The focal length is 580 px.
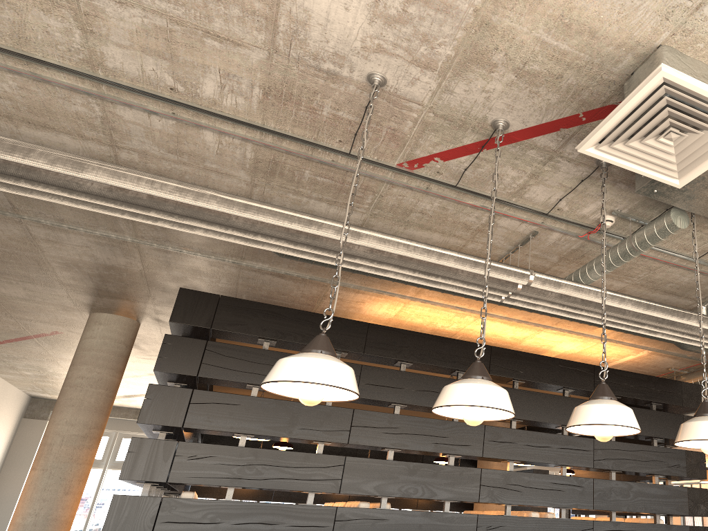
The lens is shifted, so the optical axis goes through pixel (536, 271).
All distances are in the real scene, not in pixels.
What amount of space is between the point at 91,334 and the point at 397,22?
606 cm

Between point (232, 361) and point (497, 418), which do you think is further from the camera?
point (232, 361)

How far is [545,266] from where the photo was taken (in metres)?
4.78

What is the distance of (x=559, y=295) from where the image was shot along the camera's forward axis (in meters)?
4.38

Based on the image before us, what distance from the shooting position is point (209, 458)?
4.30 metres

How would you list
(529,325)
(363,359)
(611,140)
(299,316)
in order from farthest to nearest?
(529,325)
(363,359)
(299,316)
(611,140)

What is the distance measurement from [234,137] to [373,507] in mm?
3487

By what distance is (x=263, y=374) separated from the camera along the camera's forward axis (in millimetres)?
4666

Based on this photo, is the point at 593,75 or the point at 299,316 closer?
the point at 593,75

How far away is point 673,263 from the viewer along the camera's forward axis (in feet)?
15.0

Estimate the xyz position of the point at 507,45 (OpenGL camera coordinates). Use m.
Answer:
(-0.13, 1.02, -2.59)

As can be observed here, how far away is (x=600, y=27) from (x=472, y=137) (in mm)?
1027

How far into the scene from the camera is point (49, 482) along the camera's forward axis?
5.76 meters

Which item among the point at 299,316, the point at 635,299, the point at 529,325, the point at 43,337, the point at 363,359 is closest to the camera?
the point at 635,299

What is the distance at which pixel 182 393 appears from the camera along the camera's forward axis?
436 cm

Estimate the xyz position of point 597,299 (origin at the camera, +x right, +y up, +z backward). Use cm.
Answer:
(46, -21, -433)

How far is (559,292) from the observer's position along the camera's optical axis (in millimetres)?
4213

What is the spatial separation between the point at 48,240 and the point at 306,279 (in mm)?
2013

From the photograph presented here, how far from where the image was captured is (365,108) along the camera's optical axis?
3.03m

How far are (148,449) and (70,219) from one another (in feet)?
6.06

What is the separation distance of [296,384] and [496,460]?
11.4ft

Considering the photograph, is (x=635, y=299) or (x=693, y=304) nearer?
(x=635, y=299)

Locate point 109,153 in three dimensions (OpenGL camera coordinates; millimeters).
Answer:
(-2615, 723, -3521)
